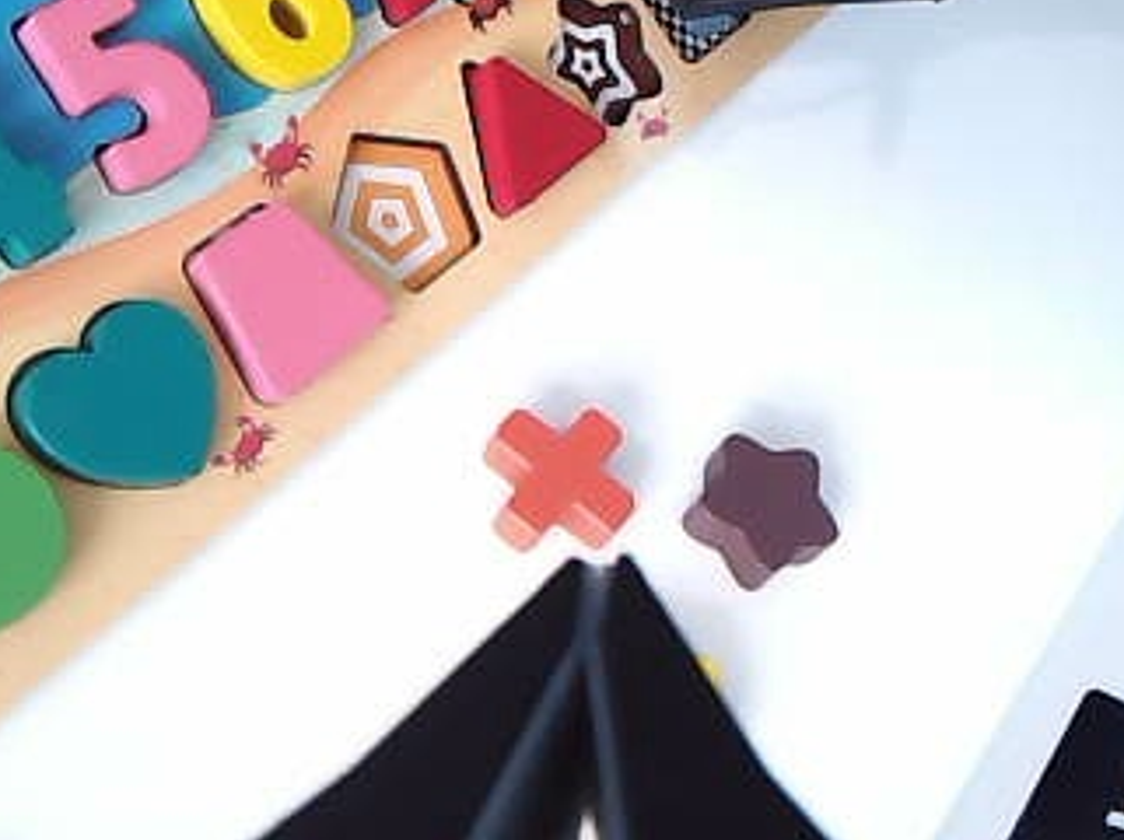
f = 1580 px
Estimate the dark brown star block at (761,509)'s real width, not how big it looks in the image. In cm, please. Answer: ~3.8 centimeters
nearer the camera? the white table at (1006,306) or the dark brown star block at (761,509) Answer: the dark brown star block
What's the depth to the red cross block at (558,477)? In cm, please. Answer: ~38.9 centimeters
